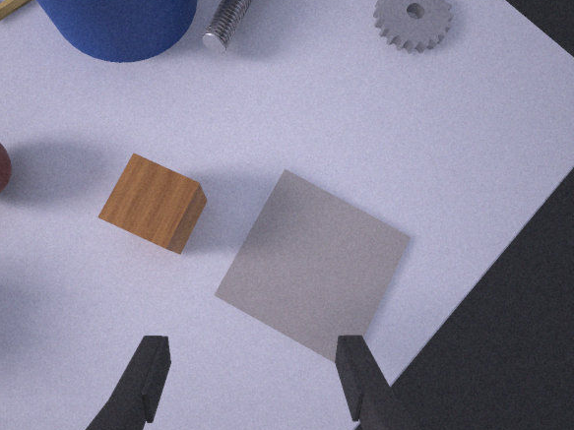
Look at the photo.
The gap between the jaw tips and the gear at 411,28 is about 22.3 cm.
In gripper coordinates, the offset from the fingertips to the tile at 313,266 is 3.5 cm to the right, 0.2 cm up and 6.4 cm forward.
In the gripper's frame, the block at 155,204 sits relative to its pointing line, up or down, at 4.6 cm up.
